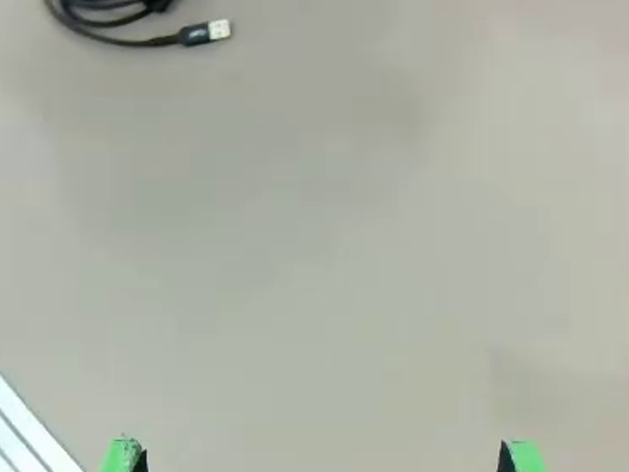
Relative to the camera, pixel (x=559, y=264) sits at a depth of 36.7 centimeters.
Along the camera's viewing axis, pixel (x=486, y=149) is 38.3 centimeters out.
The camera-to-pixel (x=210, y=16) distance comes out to 41.9 centimeters.
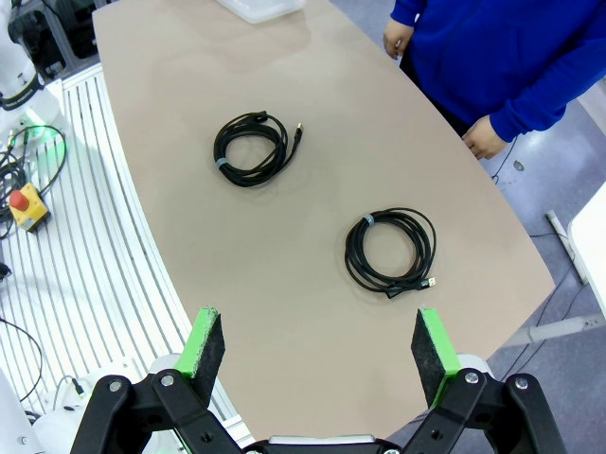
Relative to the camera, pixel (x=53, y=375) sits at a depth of 50.8 centimeters.
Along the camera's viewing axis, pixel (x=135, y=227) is 64.2 centimeters out.
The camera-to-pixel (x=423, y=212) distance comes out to 55.8 centimeters.
